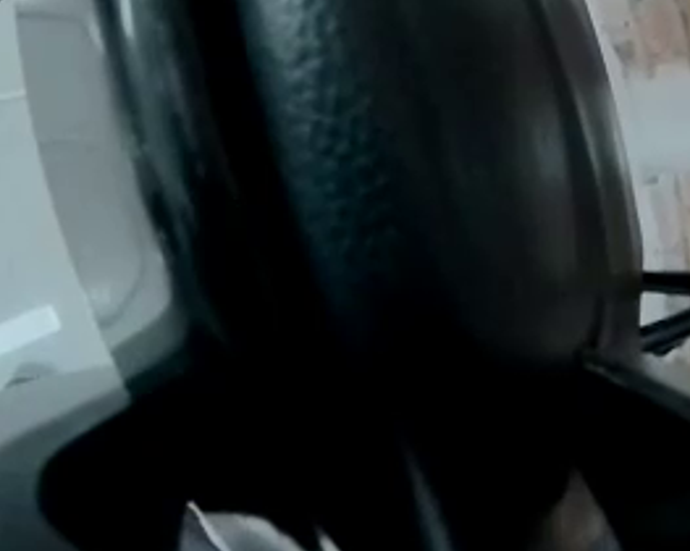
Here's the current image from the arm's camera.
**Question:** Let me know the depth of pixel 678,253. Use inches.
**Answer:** From the lens, pixel 678,253 is about 19.8 inches away.

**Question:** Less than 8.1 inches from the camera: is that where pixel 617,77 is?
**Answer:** no

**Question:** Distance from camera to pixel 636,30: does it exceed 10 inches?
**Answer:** yes

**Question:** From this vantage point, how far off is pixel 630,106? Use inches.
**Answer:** Pixel 630,106 is at a depth of 17.8 inches.

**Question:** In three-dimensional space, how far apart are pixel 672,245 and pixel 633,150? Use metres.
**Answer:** The vector from pixel 672,245 to pixel 633,150 has a length of 0.165 metres.

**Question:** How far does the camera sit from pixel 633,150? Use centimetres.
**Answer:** Pixel 633,150 appears at a camera distance of 48.3 centimetres.

